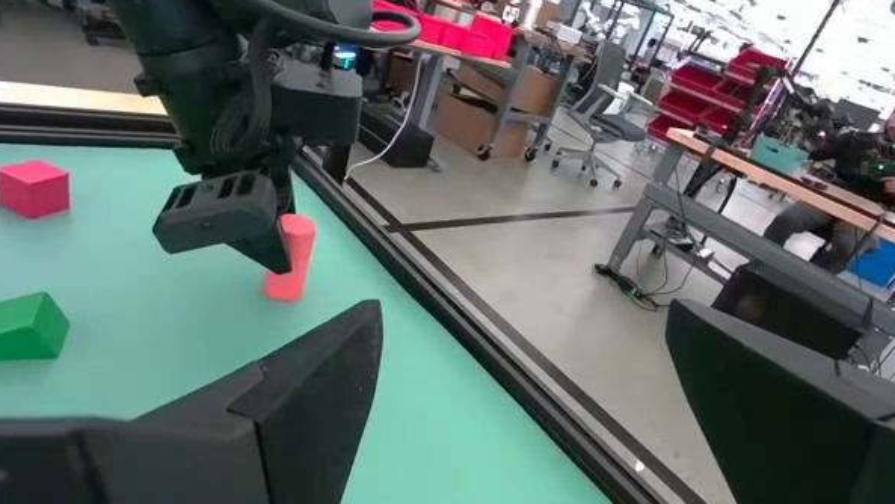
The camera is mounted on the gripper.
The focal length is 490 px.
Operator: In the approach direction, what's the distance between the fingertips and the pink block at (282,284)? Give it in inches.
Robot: 8.7
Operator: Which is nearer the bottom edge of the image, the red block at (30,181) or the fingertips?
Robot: the fingertips
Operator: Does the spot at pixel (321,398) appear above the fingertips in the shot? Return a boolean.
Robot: false
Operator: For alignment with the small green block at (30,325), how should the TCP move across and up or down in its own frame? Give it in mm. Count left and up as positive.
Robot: [238, -73]
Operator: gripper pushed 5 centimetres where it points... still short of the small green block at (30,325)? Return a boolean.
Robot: true
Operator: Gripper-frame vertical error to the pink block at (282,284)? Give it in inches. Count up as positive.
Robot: -4.0
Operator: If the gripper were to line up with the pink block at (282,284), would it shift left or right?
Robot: left
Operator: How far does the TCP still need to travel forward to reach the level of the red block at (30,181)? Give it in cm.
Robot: 22.3
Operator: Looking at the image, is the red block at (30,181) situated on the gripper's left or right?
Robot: left
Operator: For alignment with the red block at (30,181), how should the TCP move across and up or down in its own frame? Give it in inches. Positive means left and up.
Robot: [12.4, -1.0]
